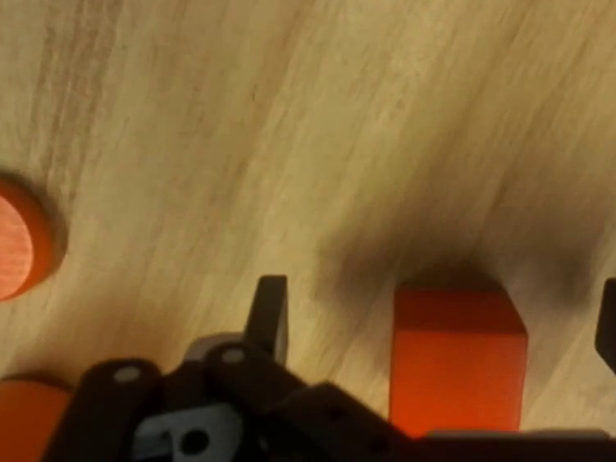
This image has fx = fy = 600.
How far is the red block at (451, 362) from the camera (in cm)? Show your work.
Physical span: about 3.3 cm
Opposite edges: (392, 362), (526, 362)
Span in the image = 526 - 392 = 134 px
Depth = focal length * physical span / span in the image = 600 * 3.3 / 134 = 14.8 cm
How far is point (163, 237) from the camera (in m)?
0.178
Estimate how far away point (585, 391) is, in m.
0.178
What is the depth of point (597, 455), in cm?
9.2
